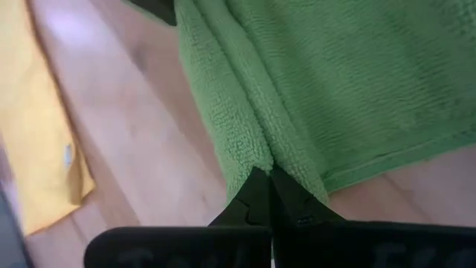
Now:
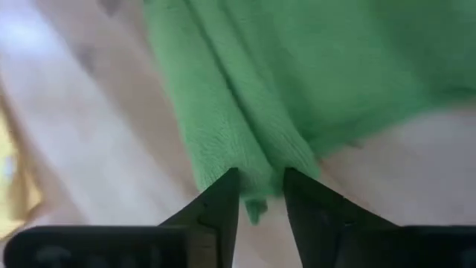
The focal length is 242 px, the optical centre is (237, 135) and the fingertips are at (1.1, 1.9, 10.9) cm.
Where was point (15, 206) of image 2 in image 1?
[73, 192]
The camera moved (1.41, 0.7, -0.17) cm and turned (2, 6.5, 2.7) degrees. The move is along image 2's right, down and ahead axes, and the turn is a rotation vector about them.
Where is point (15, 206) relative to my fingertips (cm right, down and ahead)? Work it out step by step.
In image 1: (73, 192)
Lens distortion: small, but the parallax is too slight for a reliable depth
Depth ≈ 22.2 cm
Right of the camera ≈ -20.6 cm
Down from the camera ≈ 6.6 cm
From the fingertips = (right, down, depth) − fingertips = (-20.6, 6.6, 22.2) − (1.1, 1.9, 10.9) = (-21.7, 4.7, 11.3) cm
If I closed now, would that point be between the fingertips? no
